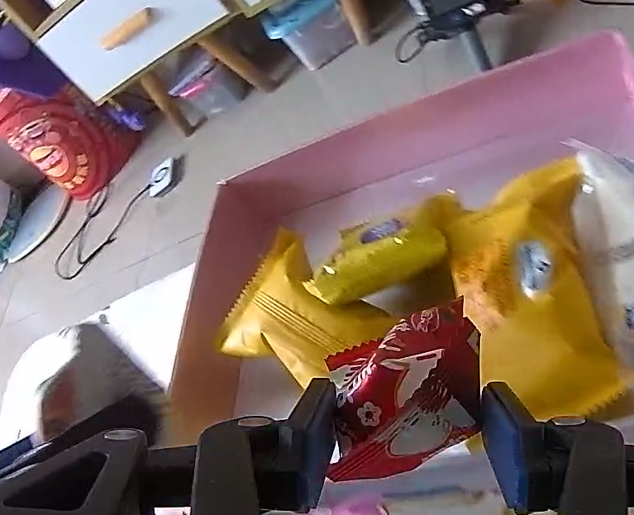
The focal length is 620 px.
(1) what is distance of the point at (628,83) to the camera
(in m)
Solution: Maybe 0.278 metres.
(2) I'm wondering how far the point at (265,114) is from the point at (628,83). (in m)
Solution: About 0.967 metres, straight-line.
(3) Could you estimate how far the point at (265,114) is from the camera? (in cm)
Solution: Its depth is about 119.0 centimetres.
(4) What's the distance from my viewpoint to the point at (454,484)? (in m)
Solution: It's roughly 0.209 metres from the lens.
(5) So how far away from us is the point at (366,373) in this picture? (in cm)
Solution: The point at (366,373) sits about 13.2 centimetres away.
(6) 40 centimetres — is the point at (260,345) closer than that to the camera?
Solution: Yep
